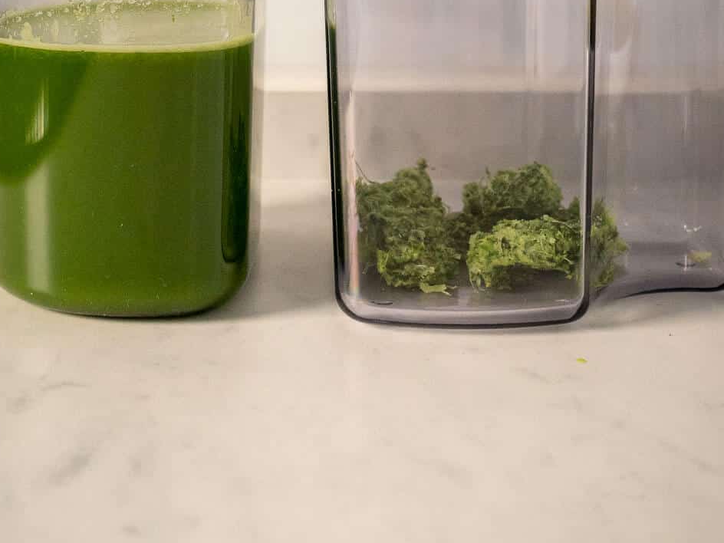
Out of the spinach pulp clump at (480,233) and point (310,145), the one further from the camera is point (310,145).
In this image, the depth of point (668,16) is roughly 461 mm.
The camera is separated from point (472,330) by 453 mm.
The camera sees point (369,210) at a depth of 451 mm.
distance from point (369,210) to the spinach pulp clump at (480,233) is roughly 31 mm
